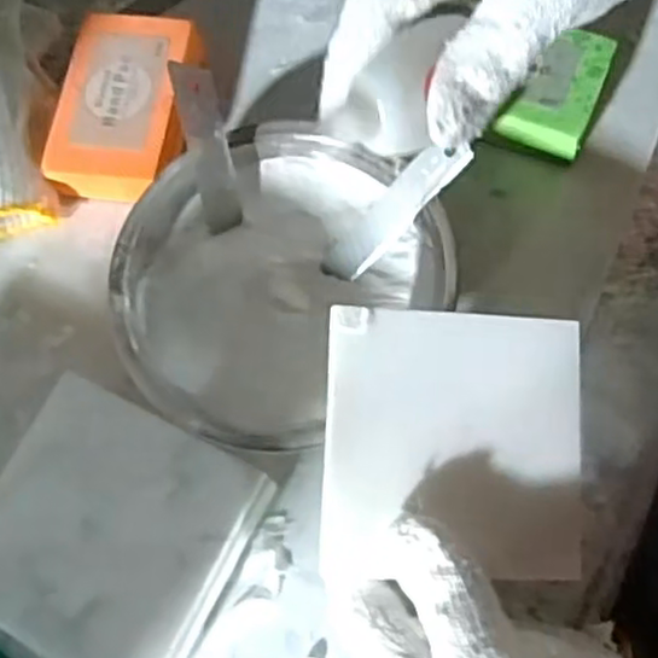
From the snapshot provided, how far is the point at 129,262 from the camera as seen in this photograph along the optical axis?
0.380 meters

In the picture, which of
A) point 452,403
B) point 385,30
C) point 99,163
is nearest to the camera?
point 385,30

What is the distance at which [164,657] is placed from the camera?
1.104 ft

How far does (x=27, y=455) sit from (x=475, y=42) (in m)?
0.245

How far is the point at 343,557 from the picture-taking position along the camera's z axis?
0.319m

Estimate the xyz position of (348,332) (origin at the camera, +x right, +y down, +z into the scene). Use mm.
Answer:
(7, 1, 323)

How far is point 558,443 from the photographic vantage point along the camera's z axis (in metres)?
0.333

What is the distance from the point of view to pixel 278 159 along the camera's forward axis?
0.399 meters

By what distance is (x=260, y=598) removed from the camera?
36.7cm

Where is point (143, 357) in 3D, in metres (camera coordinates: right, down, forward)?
(-0.080, 0.012, 0.368)

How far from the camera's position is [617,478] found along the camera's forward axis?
38.3 cm

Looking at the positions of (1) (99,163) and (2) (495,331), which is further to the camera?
(1) (99,163)

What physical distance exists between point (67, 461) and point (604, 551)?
0.773 feet

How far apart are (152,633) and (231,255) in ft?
0.528

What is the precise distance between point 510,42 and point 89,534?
0.825 feet

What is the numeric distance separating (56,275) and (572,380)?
0.828ft

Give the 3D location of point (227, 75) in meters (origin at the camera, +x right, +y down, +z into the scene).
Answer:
(-0.054, -0.136, 0.444)

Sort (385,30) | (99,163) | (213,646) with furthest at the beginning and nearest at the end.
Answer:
1. (99,163)
2. (213,646)
3. (385,30)

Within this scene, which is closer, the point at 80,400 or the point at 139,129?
the point at 80,400

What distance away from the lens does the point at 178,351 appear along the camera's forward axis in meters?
0.365

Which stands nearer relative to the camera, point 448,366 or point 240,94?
point 448,366

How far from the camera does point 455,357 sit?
1.082ft

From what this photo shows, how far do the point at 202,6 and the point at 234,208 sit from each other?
0.137 meters
